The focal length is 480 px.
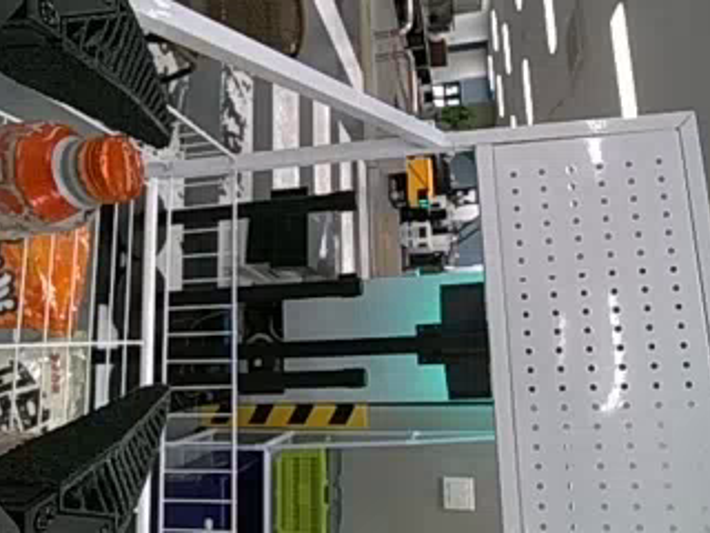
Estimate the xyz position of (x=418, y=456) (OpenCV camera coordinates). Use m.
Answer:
(0.263, 0.783, 1.977)

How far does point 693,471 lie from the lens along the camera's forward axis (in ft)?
1.244

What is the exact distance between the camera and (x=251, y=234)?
2401mm

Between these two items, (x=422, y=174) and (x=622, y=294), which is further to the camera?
(x=422, y=174)

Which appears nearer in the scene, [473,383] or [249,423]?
[473,383]

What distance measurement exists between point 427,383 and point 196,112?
1714mm

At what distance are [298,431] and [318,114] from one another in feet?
10.299

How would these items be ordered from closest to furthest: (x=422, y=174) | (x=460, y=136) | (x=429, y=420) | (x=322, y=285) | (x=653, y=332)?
1. (x=653, y=332)
2. (x=460, y=136)
3. (x=322, y=285)
4. (x=429, y=420)
5. (x=422, y=174)

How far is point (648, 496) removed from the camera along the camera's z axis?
38.2cm

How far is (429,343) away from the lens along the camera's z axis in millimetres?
1307

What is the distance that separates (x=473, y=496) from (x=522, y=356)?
1737 millimetres

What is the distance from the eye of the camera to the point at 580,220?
1.380 feet

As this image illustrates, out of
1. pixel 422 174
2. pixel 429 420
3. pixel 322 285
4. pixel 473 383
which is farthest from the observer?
pixel 422 174

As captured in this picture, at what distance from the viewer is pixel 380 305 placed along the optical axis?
220.3 cm

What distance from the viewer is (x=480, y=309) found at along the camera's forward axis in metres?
1.365

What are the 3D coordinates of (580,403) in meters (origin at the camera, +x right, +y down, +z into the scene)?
(0.190, 0.115, 0.401)

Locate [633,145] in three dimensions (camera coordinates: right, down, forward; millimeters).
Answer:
(249, -108, 422)

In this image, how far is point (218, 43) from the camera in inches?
10.77

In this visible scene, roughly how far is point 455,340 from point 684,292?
91.5cm

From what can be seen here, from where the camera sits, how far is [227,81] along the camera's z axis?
2710 millimetres

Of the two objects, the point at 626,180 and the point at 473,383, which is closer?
the point at 626,180

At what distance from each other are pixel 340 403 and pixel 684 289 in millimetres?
1882

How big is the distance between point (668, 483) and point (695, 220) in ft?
0.717
